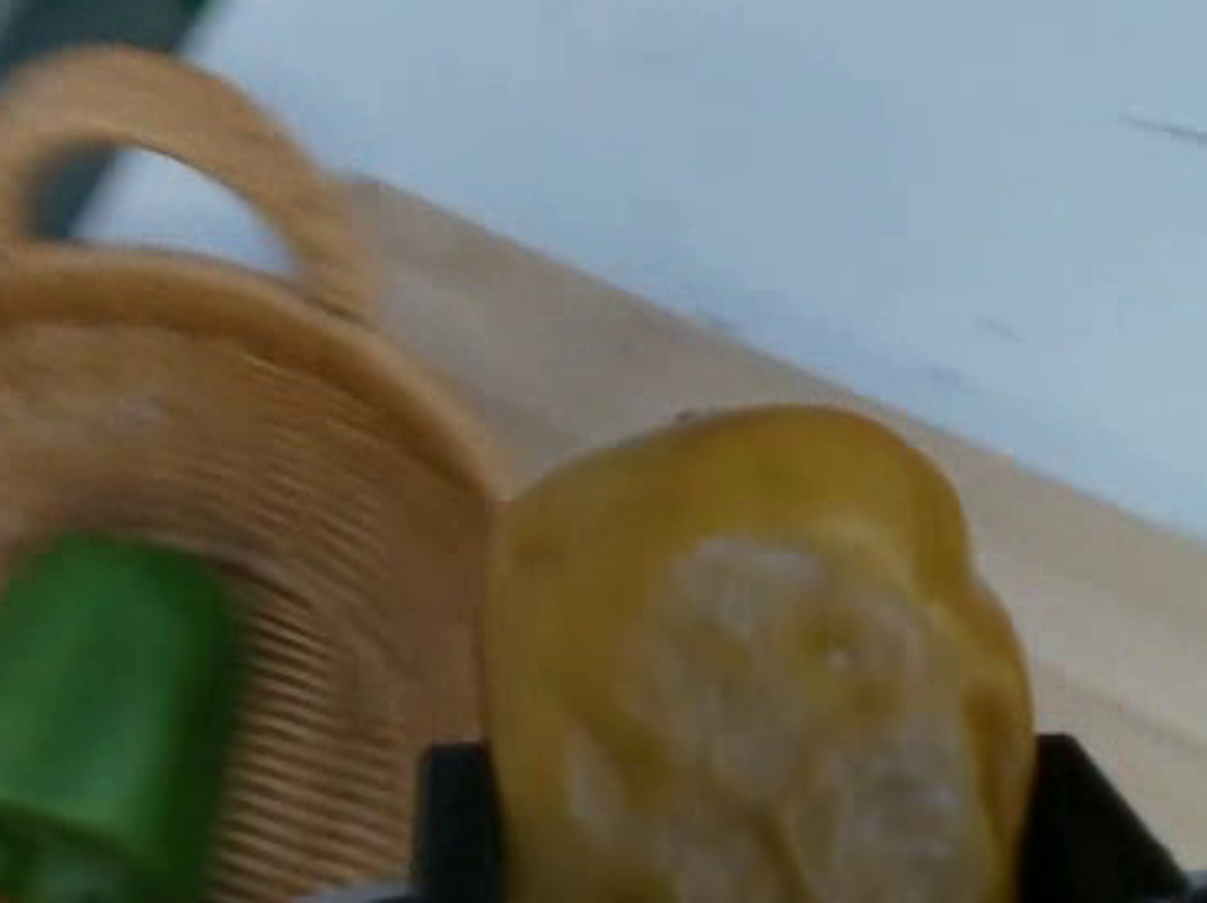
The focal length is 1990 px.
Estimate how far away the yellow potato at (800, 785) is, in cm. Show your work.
Physical size: about 4.3 cm
Endpoints: (504, 807), (1030, 768)
Apparent size = sqrt((1030 - 504)^2 + (807 - 768)^2) = 527 px
Depth = focal length * physical size / apparent size = 1990 * 4.3 / 527 = 16.2 cm
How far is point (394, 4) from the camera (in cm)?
63.2
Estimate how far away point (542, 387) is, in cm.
51.8
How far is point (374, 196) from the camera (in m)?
0.552
